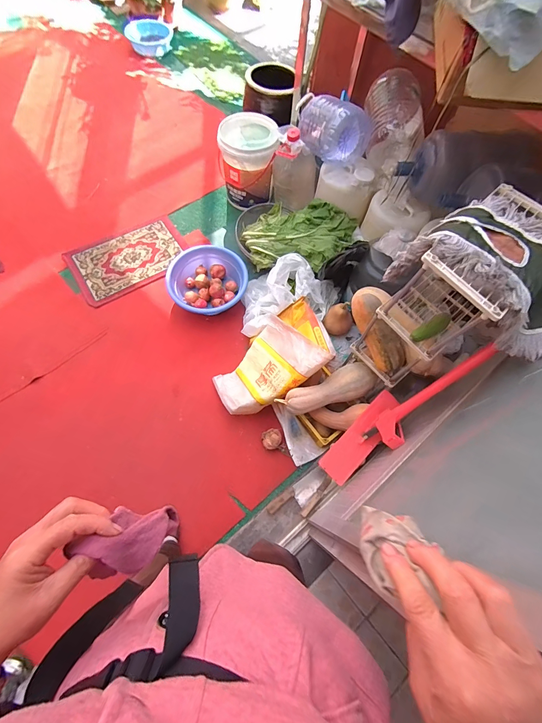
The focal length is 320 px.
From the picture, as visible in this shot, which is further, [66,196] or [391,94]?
[66,196]

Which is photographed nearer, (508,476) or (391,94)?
(508,476)

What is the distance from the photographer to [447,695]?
0.610 ft

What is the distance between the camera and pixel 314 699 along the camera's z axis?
0.29 metres

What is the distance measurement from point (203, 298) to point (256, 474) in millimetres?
922

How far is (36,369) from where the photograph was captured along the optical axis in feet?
5.15

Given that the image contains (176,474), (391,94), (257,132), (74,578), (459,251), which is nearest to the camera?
(74,578)

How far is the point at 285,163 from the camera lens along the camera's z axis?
73.06 inches

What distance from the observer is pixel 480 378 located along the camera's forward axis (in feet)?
3.58

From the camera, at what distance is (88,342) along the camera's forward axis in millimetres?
1618

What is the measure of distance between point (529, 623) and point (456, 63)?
3.928 ft

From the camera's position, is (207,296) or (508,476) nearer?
(508,476)

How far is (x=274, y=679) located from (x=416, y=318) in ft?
3.26

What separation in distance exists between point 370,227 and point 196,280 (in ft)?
3.10

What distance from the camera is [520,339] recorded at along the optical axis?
865 millimetres

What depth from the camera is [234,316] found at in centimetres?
167.4

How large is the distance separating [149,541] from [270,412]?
1.13m

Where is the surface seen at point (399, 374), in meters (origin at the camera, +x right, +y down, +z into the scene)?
(0.492, 0.049, 1.217)

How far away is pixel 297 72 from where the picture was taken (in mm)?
1535

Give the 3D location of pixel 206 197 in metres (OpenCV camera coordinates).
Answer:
(-0.430, -1.089, 2.103)

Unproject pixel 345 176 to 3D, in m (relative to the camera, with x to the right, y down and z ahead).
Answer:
(0.375, -0.931, 1.592)

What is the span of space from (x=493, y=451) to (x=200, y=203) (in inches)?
81.27

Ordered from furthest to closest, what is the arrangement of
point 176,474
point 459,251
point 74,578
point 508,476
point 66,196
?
point 66,196 > point 176,474 > point 508,476 > point 459,251 > point 74,578
